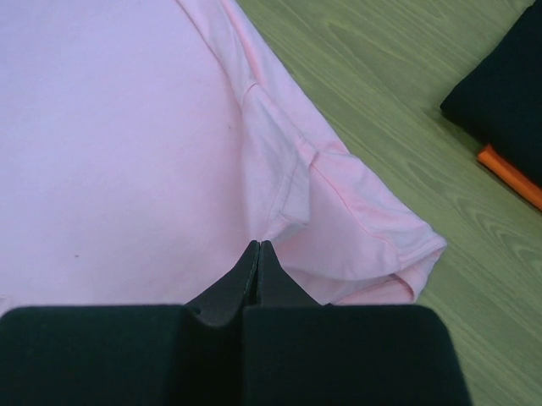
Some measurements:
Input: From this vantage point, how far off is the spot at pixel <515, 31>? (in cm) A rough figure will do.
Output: 33 centimeters
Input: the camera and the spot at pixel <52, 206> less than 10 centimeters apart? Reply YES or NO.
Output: NO
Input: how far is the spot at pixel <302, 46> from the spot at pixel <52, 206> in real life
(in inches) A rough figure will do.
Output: 11 inches
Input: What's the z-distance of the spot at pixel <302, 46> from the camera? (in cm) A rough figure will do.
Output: 35 centimeters
